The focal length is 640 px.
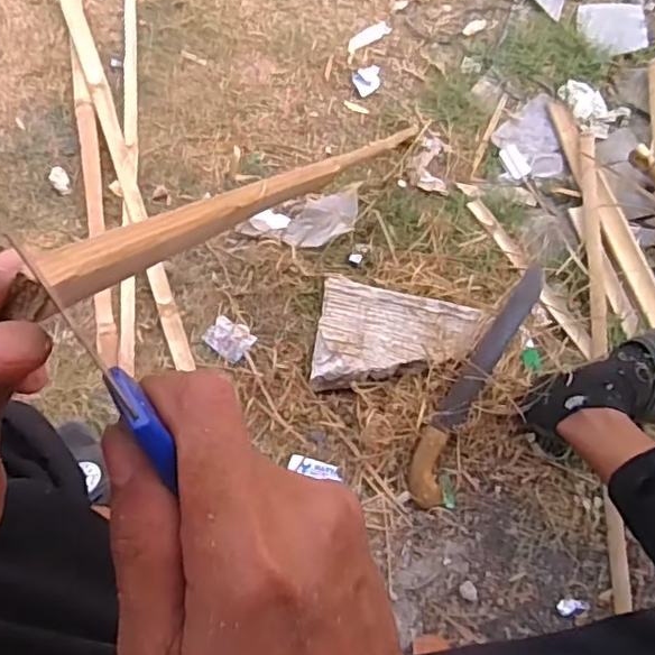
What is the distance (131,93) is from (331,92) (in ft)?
1.026

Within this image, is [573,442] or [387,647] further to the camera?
[573,442]

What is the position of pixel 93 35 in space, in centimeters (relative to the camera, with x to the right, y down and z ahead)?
(-37.7, -47.1, 103.8)

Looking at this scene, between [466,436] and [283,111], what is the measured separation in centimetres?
57.0

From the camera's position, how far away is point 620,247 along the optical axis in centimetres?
88.4

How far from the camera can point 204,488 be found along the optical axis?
0.482 ft

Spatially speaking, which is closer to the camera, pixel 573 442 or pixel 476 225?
pixel 573 442

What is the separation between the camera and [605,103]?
100.3 cm

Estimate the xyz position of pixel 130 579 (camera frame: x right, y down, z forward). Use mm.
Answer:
(-48, 61, 156)

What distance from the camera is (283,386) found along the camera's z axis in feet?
2.755

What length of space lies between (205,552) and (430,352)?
0.668m

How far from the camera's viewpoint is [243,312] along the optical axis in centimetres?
87.6

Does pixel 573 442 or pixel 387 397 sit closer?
pixel 573 442

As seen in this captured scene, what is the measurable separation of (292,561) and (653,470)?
1.706 ft

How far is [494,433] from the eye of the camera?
0.821m

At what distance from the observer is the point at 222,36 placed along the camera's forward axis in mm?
1052

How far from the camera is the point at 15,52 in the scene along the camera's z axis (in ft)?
3.416

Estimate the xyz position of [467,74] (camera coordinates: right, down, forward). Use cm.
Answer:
(22.3, -40.4, 102.9)

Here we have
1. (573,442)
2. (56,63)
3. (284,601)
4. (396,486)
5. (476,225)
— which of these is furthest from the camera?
(56,63)

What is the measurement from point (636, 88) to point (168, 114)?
29.17 inches

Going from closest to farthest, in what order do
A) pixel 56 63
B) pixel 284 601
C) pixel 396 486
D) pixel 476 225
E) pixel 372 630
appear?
1. pixel 284 601
2. pixel 372 630
3. pixel 396 486
4. pixel 476 225
5. pixel 56 63

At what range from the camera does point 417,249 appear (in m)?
0.896

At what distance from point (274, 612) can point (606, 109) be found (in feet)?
3.397
